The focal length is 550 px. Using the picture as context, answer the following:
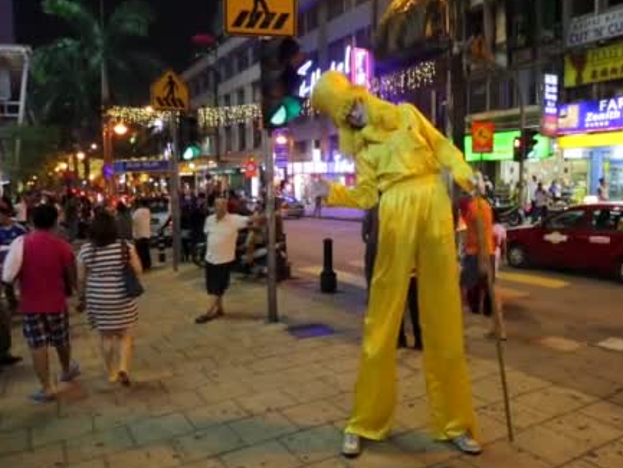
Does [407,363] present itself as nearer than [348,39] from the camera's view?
Yes

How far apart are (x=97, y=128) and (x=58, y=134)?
2677 millimetres

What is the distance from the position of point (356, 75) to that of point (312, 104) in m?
24.8

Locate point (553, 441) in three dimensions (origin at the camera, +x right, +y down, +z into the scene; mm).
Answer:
(1677, 1437, 3761)

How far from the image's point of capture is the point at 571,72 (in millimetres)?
21881

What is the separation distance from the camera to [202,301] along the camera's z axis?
8973 millimetres

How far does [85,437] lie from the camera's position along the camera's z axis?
413 centimetres

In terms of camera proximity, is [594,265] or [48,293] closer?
[48,293]

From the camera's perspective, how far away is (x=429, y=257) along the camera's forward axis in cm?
360

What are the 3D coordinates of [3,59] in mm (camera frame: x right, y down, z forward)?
(-25512, -14446, 47015)

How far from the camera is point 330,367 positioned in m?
5.45

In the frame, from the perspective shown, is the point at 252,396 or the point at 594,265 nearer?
the point at 252,396

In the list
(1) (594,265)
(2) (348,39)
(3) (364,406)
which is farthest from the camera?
(2) (348,39)

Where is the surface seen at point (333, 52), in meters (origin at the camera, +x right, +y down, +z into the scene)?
(1.53, -12.67, 38.65)

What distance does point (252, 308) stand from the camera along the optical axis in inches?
327

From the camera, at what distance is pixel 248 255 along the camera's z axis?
10328 mm

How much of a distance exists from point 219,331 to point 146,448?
3171mm

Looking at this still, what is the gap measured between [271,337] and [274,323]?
2.14 feet

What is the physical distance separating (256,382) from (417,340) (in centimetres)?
193

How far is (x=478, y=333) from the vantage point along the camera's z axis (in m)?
6.60

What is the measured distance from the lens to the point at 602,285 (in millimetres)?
9461

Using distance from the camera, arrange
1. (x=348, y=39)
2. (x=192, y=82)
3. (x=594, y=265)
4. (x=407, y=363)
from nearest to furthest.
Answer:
1. (x=407, y=363)
2. (x=594, y=265)
3. (x=348, y=39)
4. (x=192, y=82)

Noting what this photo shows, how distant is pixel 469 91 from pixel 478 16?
3410 mm
